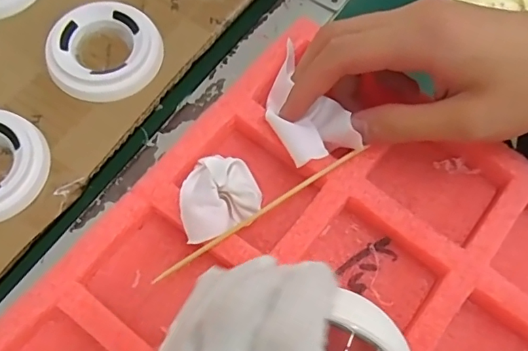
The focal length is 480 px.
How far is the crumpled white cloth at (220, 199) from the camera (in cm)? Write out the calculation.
Opposite edges: (208, 156), (207, 241)
Actual size ~ 4.5 cm
Apparent size = sqrt((208 - 207)**2 + (241 - 156)**2) = 85 px
Distance from the camera = focal length * actual size / apparent size = 480 * 4.5 / 85 = 25.4 cm
